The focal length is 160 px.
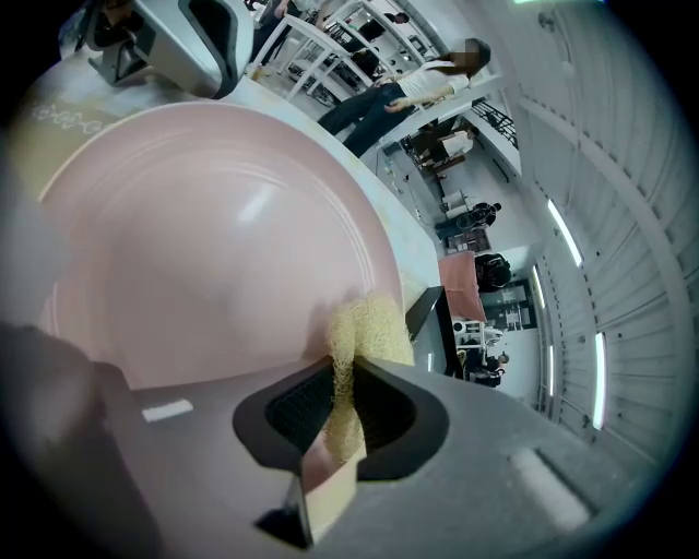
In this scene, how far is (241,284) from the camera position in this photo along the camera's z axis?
90 mm

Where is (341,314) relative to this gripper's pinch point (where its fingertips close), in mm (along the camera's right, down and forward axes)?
(3, -22, 14)

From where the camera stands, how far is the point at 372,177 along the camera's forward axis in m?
0.256

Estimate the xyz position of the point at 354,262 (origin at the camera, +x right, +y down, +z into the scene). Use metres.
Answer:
(0.008, -0.010, 0.157)

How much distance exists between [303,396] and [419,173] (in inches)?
193.06

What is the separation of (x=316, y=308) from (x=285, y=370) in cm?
5.0

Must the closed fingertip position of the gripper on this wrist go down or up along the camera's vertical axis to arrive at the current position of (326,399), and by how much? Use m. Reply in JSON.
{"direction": "down", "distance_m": 0.025}

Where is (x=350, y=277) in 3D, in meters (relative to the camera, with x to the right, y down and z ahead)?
(0.004, 0.004, 0.150)

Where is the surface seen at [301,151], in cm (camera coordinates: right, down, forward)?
(-3.7, -10.1, 11.6)

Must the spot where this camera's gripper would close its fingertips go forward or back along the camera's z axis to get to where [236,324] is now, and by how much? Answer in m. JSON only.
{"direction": "back", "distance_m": 0.024}

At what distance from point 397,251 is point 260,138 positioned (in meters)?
0.223

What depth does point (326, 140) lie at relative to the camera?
0.188 meters

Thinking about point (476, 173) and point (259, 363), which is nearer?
point (259, 363)

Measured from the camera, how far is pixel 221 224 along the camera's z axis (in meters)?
0.085

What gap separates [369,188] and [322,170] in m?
0.127

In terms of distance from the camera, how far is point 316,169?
130mm

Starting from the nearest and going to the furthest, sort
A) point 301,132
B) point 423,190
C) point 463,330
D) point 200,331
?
1. point 200,331
2. point 301,132
3. point 463,330
4. point 423,190

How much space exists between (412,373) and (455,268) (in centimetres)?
154.2

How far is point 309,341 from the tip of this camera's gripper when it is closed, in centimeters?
2.0

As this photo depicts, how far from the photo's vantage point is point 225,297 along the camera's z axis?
8.2cm

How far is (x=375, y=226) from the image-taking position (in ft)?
0.525

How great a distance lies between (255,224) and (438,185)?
648.9cm

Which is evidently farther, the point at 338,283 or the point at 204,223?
the point at 338,283

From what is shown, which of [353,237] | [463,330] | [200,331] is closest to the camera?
[200,331]

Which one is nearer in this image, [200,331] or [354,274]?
[200,331]

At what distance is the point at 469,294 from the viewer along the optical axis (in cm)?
116.7

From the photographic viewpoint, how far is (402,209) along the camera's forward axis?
318 millimetres
